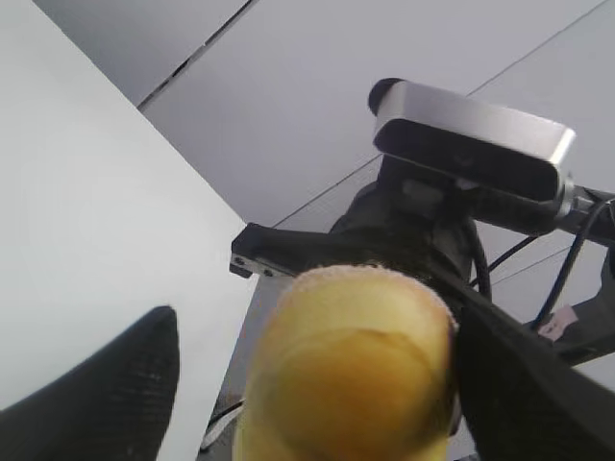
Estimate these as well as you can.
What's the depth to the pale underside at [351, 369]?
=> approx. 104mm
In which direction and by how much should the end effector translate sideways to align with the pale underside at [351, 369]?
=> right: 7mm
